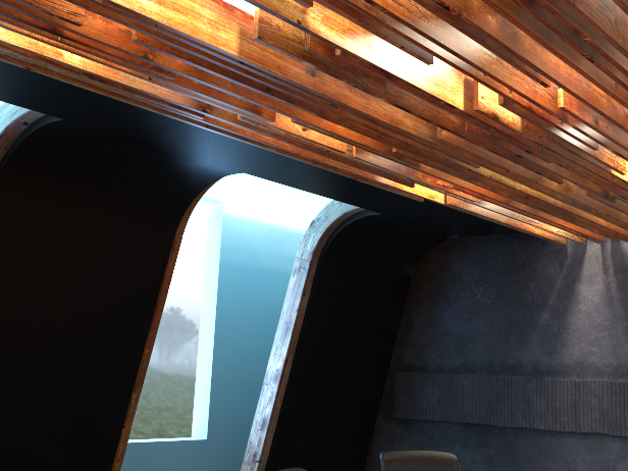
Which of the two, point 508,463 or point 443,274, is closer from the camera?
point 508,463

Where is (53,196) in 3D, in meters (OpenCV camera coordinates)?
(-1.67, -0.25, 5.73)

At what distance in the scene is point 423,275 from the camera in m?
9.10

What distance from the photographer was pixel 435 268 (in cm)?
903

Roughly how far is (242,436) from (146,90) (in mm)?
5435

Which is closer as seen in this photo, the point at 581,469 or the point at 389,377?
the point at 581,469

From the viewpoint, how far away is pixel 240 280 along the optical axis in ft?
29.3

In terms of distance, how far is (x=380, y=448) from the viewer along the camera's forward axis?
9.14m

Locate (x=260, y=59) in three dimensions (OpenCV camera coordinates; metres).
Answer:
(-0.22, -0.73, 3.64)

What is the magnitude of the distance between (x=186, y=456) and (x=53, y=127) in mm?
4000

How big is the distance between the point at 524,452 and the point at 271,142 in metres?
4.58

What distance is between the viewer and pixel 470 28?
10.4 feet

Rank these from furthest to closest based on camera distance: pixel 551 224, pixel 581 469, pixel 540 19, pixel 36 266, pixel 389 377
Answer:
1. pixel 389 377
2. pixel 581 469
3. pixel 551 224
4. pixel 36 266
5. pixel 540 19

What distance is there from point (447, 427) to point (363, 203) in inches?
107

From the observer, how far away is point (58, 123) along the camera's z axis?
5166 mm

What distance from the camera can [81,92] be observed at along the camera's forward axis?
4531 mm

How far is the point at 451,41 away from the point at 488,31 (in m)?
0.23

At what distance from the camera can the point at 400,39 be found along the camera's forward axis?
10.9ft

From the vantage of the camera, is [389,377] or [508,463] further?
[389,377]

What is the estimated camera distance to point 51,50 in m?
3.66

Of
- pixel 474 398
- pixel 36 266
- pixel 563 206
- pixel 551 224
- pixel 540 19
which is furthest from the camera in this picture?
pixel 474 398

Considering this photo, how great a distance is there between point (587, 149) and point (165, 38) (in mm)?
2485

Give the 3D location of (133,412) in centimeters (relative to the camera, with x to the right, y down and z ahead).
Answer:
(-132, 128, 670)
